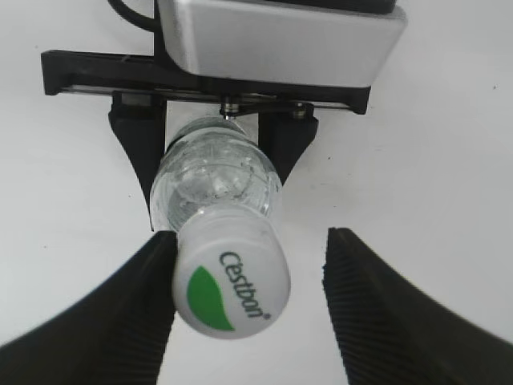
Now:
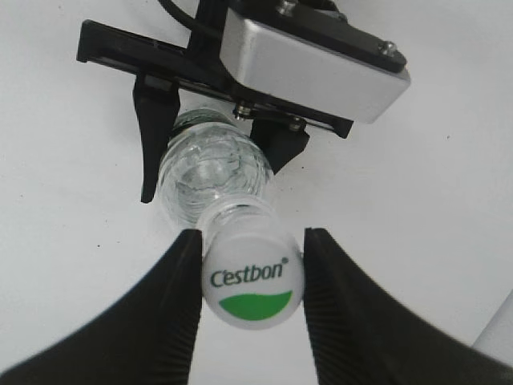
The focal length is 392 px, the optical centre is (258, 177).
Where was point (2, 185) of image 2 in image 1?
[21, 238]
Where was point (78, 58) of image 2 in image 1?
[46, 92]
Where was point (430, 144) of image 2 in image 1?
[476, 101]
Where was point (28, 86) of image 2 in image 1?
[25, 133]
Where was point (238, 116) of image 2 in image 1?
[226, 115]
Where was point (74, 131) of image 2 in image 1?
[79, 169]
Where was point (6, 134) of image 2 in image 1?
[14, 186]
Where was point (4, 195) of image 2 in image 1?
[26, 247]
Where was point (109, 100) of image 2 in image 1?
[106, 130]
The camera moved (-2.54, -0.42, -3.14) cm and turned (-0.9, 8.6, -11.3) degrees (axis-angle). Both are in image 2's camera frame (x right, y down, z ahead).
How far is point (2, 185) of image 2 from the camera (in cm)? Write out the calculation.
Same point in image 1: (21, 238)
Lens distortion: small
Corrected for the turn = (21, 238) rotated by (0.9, -8.6, 11.3) degrees = (-75, 179)
Parallax in x = -75 - 2 = -77 px
Pixels from centre = -75 - 258 = -333 px
Depth = (focal length * move right - pixels from centre * move ahead) / parallax = (392 * (-2.54) - (-333) * (-3.14)) / (-77) = (-995.68 - 1045.62) / (-77) = -2041.3 / (-77) = 26.5 cm
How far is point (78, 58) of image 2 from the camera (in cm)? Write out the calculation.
Same point in image 1: (46, 92)
Lens distortion: small
Corrected for the turn = (46, 92) rotated by (0.9, -8.6, 11.3) degrees = (-14, 27)
Parallax in x = -14 - 78 = -92 px
Pixels from centre = -14 - 258 = -272 px
Depth = (focal length * move right - pixels from centre * move ahead) / parallax = (392 * (-2.54) - (-272) * (-3.14)) / (-92) = (-995.68 - 854.08) / (-92) = -1849.76 / (-92) = 20.1 cm
